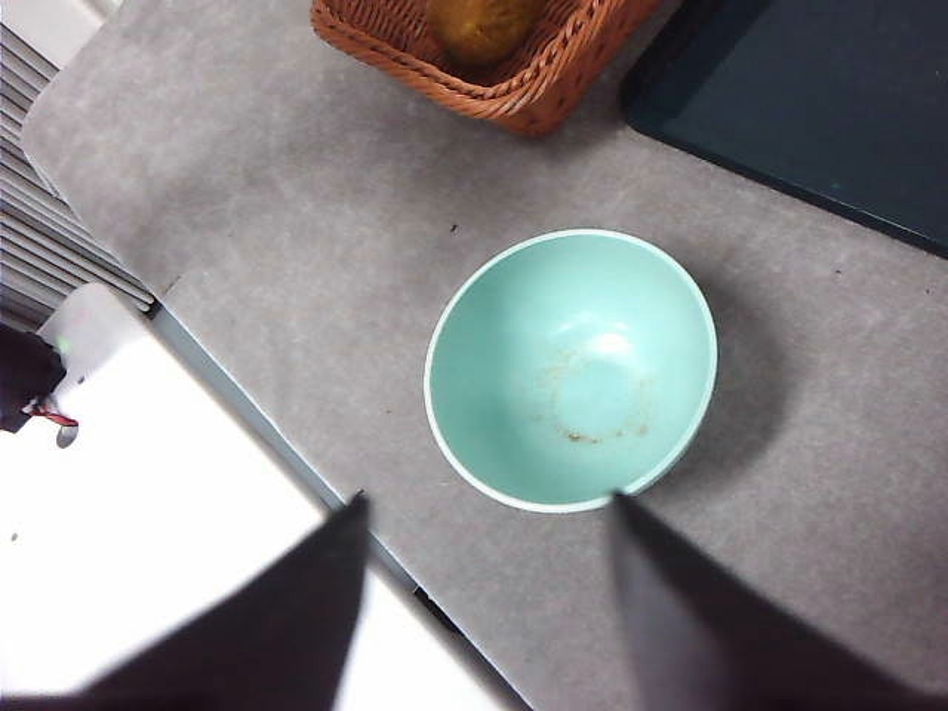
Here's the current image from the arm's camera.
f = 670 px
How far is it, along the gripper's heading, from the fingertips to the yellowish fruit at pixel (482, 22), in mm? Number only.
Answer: 307
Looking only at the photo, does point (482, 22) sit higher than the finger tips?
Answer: yes
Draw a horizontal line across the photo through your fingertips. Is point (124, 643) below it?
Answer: yes
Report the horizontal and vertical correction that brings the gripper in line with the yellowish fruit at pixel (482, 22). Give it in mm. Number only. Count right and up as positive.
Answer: -2, 108
